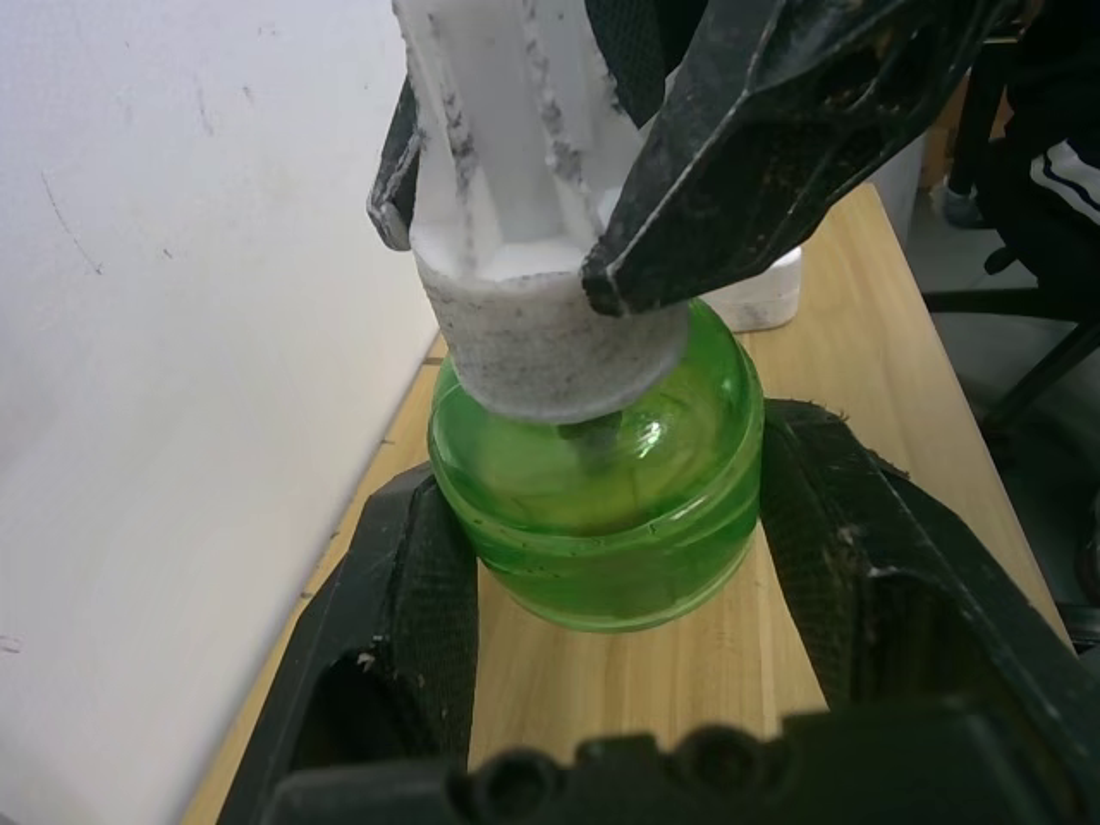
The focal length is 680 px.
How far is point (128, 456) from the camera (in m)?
0.237
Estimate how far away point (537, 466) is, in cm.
7.4
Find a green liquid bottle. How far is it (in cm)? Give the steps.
Location: (612, 519)
Opposite edges: (458, 514), (760, 443)
Apparent span = √((760 − 458)² + (514 − 443)²) = 310 px
True span ≈ 3.6 cm
Distance = focal length × true span / apparent span = 680 × 3.6 / 310 = 7.9 cm
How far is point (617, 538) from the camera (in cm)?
7.4
